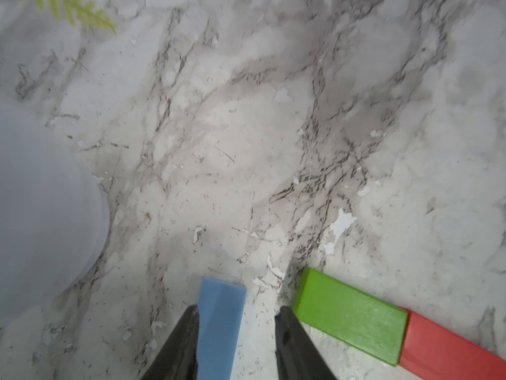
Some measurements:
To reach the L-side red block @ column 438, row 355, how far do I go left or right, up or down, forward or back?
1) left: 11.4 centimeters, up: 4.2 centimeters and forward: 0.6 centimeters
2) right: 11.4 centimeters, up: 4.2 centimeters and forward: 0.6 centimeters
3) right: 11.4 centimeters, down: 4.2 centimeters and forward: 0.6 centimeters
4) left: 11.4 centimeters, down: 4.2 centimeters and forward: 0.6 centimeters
3)
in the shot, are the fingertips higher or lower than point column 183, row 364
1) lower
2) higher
2)
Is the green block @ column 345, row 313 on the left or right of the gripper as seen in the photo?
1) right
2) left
1)
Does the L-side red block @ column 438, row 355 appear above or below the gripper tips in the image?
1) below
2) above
1)
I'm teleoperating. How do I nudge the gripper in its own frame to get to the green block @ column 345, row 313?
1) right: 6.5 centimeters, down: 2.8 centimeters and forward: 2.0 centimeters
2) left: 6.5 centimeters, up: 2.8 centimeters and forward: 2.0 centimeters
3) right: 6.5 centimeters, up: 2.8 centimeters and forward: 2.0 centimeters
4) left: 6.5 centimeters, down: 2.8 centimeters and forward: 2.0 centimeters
1)
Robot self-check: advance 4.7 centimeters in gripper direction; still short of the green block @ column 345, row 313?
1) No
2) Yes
1)
